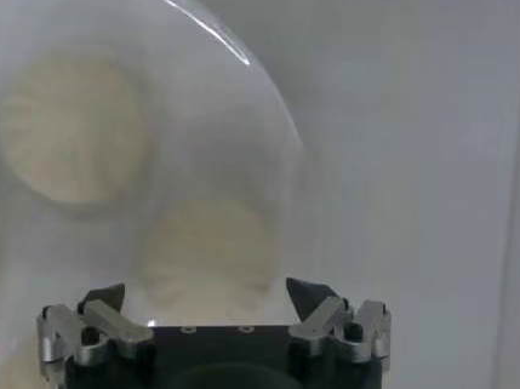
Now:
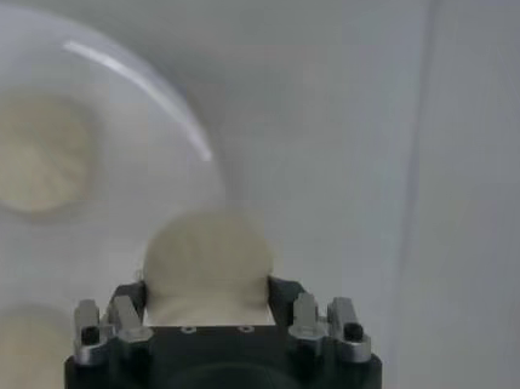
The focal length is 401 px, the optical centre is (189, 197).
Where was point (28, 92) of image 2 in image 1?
[68, 53]
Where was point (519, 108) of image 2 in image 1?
out of view
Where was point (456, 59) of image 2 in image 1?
out of view
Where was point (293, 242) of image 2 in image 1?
[386, 241]
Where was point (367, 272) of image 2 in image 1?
[471, 276]
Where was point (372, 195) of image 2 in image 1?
[476, 182]
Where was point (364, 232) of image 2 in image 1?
[467, 227]
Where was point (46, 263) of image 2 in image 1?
[92, 270]
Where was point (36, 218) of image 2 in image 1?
[80, 213]
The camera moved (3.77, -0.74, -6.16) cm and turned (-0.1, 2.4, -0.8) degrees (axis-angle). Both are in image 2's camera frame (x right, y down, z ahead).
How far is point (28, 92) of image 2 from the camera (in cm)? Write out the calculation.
Match in image 1: (68, 53)
Lens distortion: small
Without the rotation = (68, 53) rotated by (0.1, -2.4, 0.8) degrees = (51, 48)
Shift in y = 48 - 92 = -44 px
Pixels from centre = 48 - 197 = -149 px
Depth = (focal length * move down - pixels from centre * move ahead) / shift = (401 * (-0.74) - (-149) * (-6.16)) / (-44) = (-296.74 - 917.84) / (-44) = -1214.58 / (-44) = 27.6 cm
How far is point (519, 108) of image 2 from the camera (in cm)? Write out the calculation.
Match in image 1: out of view, so can't triangulate
Estimated depth: about 44.0 cm
